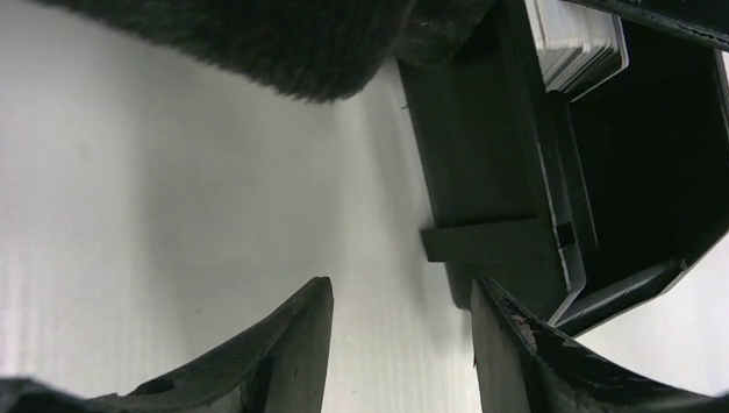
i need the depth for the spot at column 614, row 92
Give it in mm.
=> 238
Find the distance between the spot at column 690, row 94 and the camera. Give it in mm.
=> 211
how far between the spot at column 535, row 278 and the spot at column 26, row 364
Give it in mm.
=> 158
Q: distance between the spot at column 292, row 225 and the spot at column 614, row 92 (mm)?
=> 168
